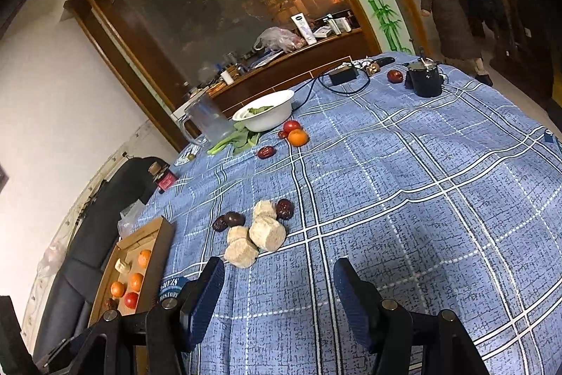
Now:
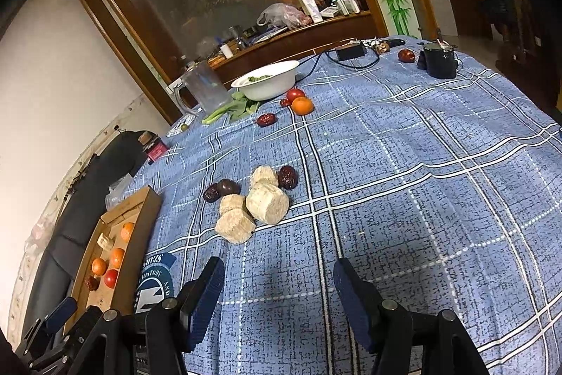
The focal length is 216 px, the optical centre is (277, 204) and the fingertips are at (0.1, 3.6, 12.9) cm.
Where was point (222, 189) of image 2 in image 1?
[229, 220]
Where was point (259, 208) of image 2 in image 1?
[260, 239]
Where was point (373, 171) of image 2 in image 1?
[357, 200]
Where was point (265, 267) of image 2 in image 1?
[266, 287]
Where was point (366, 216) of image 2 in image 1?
[350, 241]
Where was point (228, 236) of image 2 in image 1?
[236, 262]
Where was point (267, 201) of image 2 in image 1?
[266, 233]
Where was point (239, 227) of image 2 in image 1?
[244, 255]
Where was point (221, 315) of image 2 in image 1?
[231, 327]
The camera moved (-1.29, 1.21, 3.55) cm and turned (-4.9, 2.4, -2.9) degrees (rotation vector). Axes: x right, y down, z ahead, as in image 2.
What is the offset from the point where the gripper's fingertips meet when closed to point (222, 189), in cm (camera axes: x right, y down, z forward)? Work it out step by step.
In image 1: (229, 220)
Lens distortion: too large to triangulate
Estimated depth ≈ 25.0 cm
Right of the camera = (x - centre x) * depth / focal length = (222 - 277) * 25.0 / 216 = -6.4 cm
Down from the camera = (y - centre y) * depth / focal length = (189 - 204) * 25.0 / 216 = -1.7 cm
From the fingertips = (right, down, depth) - fingertips = (-6.4, -1.7, 25.0) - (0.1, 3.6, 12.9) = (-6.5, -5.3, 12.1) cm
Between the fingers? no
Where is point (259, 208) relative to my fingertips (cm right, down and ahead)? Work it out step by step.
In image 1: (260, 239)
Lens distortion: small
Without the rotation = (260, 239) rotated by (4.9, -2.4, 2.9) degrees = (250, 219)
Shift in y = 219 - 208 = 11 px
Pixels from centre = 219 - 204 = 15 px
Depth = (focal length * move down - pixels from centre * move ahead) / shift = (216 * 1.21 - 15 * 3.55) / 11 = (261.36 - 53.25) / 11 = 208.11 / 11 = 18.9 cm
Right of the camera = (x - centre x) * depth / focal length = (259 - 277) * 18.9 / 216 = -1.6 cm
Down from the camera = (y - centre y) * depth / focal length = (208 - 204) * 18.9 / 216 = 0.3 cm
From the fingertips = (right, down, depth) - fingertips = (-1.6, 0.3, 18.9) - (0.1, 3.6, 12.9) = (-1.7, -3.3, 6.0) cm
Between the fingers? no
